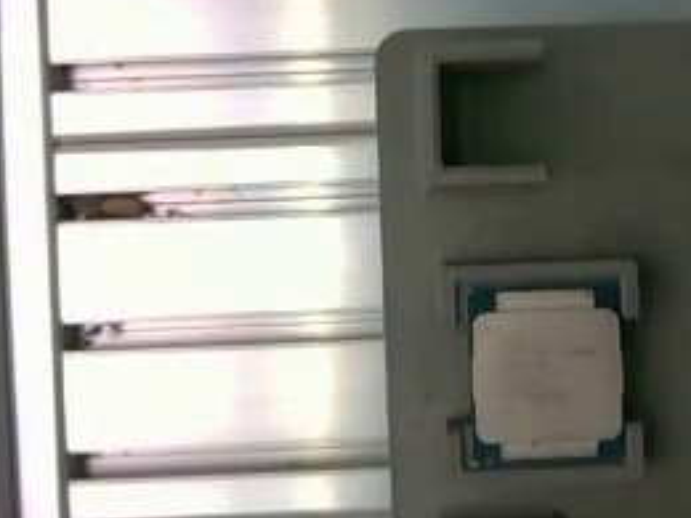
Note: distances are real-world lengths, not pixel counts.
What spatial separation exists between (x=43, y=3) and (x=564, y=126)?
6.43 inches

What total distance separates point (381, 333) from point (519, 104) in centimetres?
8.2

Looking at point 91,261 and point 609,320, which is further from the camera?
point 91,261

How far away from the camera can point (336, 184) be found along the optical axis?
1.069ft

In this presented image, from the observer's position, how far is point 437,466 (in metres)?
0.32

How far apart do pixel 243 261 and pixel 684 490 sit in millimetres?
152

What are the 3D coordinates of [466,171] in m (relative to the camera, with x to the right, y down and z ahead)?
(0.032, -0.023, 0.275)

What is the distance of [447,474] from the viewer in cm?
32.0

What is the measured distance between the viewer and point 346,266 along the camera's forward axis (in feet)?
1.07

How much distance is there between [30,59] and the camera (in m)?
0.33

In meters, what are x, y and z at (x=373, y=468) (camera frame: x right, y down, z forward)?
(0.009, 0.064, 0.332)

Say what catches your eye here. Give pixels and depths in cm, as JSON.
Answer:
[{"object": "cpu", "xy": [546, 373], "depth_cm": 30.2}]

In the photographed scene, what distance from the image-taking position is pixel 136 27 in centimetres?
32.7

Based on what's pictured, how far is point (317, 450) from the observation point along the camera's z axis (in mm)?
333

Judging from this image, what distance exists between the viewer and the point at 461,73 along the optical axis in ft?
1.00

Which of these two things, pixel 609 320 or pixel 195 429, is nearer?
pixel 609 320

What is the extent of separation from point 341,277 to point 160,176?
0.06 metres
